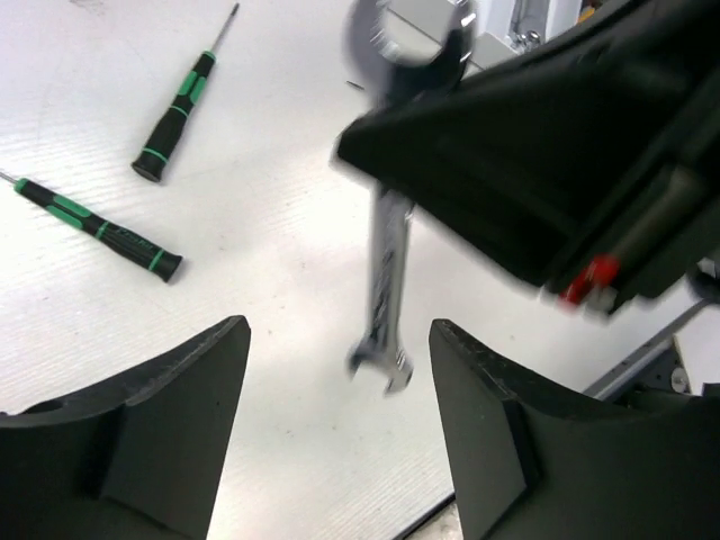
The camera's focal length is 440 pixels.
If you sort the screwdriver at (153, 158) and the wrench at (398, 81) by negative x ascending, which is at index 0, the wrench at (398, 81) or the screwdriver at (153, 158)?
the wrench
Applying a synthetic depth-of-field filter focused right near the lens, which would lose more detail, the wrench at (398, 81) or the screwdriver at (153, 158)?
the screwdriver
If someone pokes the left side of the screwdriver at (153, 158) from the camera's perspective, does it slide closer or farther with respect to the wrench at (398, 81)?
closer
